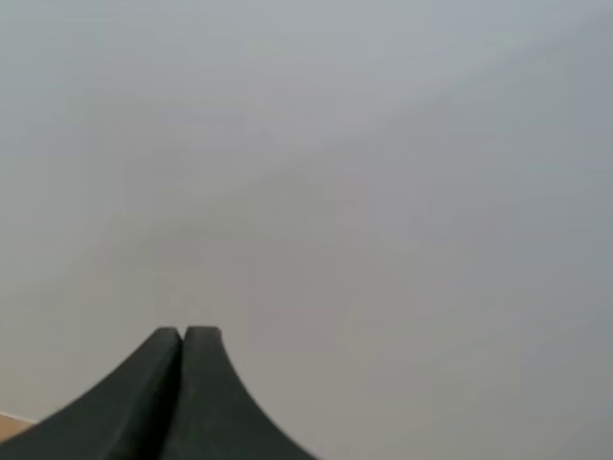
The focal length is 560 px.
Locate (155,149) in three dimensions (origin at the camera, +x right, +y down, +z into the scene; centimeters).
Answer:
(-10.0, -5.4, 35.7)

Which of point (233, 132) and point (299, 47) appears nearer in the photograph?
point (299, 47)

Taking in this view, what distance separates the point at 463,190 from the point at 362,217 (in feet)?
0.21

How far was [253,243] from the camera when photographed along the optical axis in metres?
0.38

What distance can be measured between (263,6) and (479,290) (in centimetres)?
22.8

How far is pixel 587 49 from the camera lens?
1.031 feet

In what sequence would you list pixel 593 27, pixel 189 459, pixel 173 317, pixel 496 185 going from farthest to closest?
pixel 173 317 → pixel 496 185 → pixel 593 27 → pixel 189 459

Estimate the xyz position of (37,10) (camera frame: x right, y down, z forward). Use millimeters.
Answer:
(-169, -138, 325)

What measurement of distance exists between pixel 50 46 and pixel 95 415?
32.7 centimetres

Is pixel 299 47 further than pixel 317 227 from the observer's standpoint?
No

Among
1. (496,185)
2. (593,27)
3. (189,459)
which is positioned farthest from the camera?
(496,185)

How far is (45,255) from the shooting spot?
39.8cm

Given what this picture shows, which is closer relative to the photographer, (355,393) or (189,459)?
(189,459)

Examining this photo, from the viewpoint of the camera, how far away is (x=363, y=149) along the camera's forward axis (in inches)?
13.62

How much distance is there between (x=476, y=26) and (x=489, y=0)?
0.048 ft

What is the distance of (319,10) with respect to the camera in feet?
1.03

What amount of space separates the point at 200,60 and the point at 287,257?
0.467 feet

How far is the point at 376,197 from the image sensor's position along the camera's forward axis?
0.36 m

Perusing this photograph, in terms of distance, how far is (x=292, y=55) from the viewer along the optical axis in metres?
0.33

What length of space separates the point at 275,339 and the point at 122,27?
23.8 cm

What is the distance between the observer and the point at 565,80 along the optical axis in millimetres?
322

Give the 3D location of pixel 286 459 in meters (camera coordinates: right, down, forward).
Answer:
(-0.002, 0.026, 0.064)

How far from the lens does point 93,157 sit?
0.36 m
